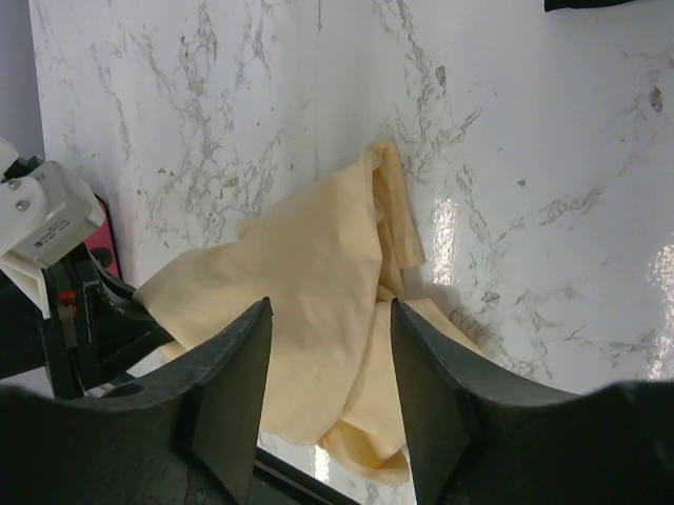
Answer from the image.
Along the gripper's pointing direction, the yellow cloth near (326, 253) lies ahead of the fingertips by 12.4 cm.
